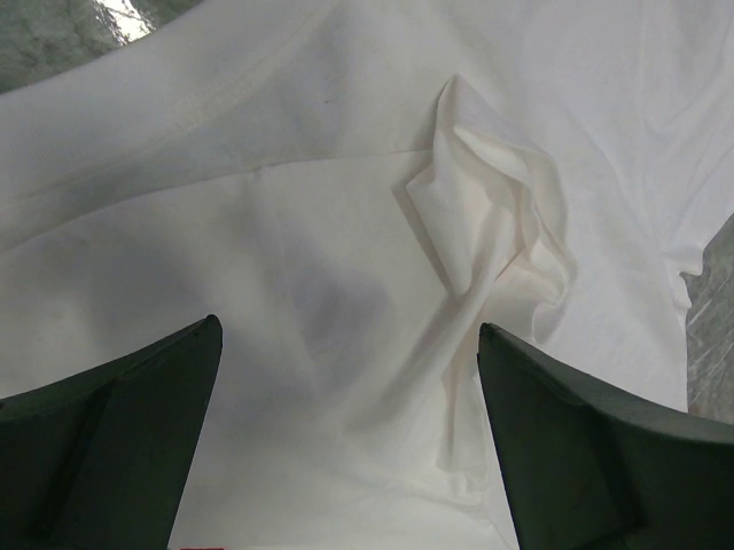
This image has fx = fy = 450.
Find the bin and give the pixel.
not in view
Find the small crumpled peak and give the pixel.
(482,219)
